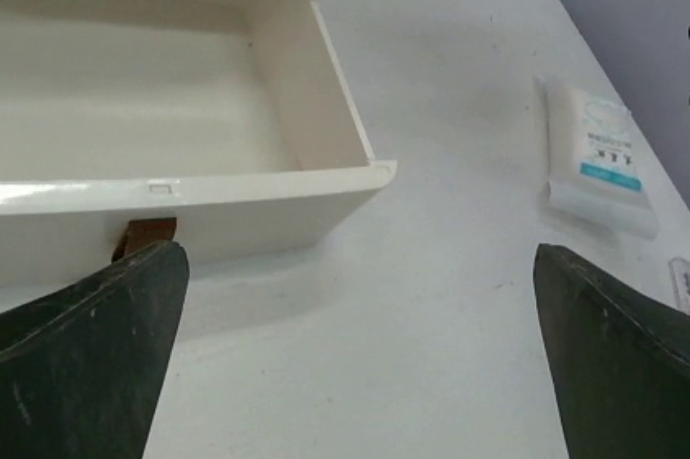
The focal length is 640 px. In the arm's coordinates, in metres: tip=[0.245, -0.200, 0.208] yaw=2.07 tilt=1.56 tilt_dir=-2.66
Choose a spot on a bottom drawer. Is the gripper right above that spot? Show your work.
Bottom drawer: at (49, 113)
Going straight down, the gripper lands at: (113, 451)
Gap right in the picture: about -0.075 m
Gap up in the picture: about 0.155 m
Picture right, in the arm's axes = (cos(yaw), sin(yaw)) = (cos(2.07), sin(2.07)) = (-0.479, 0.878)
Picture up, in the arm's axes = (-sin(yaw), cos(yaw)) = (-0.878, -0.479)
Move = gap right * picture right + gap up * picture up = -0.075 * (-0.479, 0.878) + 0.155 * (-0.878, -0.479) = (-0.100, -0.140) m
Goal = tip + move = (0.245, -0.200) + (-0.100, -0.140) = (0.145, -0.340) m
Length of the move = sqrt((-0.100)^2 + (-0.140)^2) = 0.172 m
Lined up (within 0.02 m)? 0.172 >= 0.02, so no
